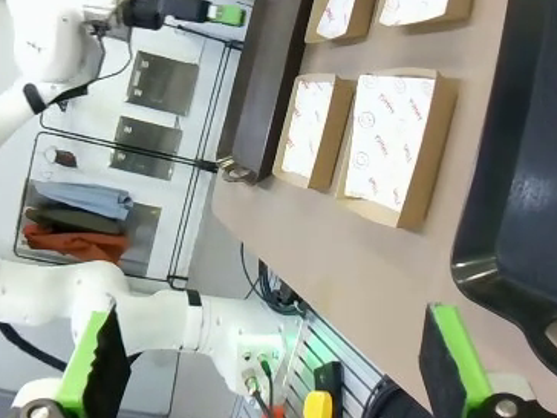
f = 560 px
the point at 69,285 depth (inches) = 37
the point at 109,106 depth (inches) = 161
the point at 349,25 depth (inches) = 25
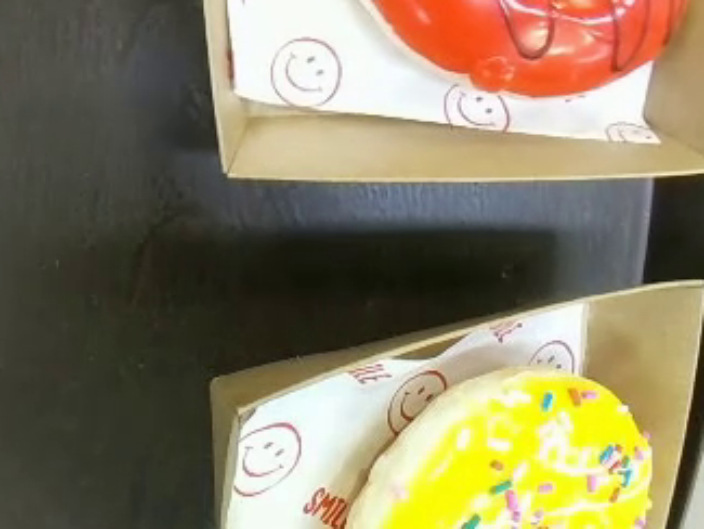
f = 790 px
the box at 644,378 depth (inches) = 8
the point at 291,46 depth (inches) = 8
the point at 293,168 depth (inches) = 7
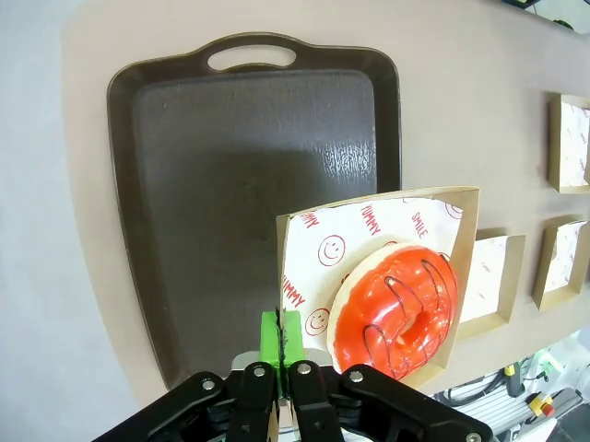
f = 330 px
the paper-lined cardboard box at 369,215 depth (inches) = 6
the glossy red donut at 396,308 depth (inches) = 6
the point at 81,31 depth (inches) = 11
